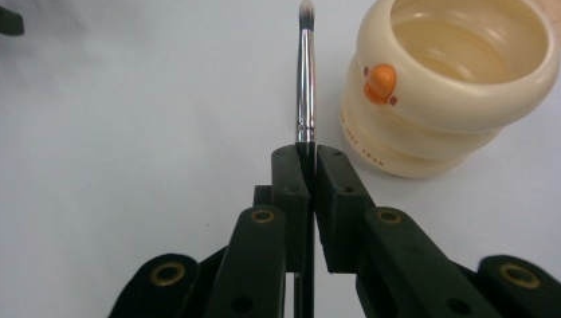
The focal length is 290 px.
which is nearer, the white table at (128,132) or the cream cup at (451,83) cream cup
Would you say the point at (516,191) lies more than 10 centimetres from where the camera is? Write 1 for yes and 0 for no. 1
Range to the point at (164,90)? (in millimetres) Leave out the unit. 259
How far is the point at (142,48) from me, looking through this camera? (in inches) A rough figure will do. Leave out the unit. 11
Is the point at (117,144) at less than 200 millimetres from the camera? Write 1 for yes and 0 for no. 0
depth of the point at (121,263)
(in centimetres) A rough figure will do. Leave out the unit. 20
